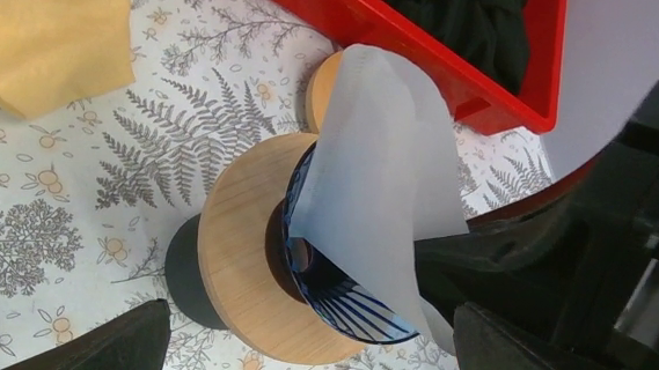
**Q: lateral offset of the wooden disc at (275, 323) from the end effector's fingertips. I need it in centimetres. Reply in plain English.**
Taken left-right from the claw, the wooden disc at (275, 323) is located 2 cm left.

**how much further does the gripper need to advance to be level with the wooden disc at (275, 323)
I need it in centimetres. Reply in plain English.**
Measured along the approach axis, the fingertips are short of the wooden disc at (275, 323) by 4 cm.

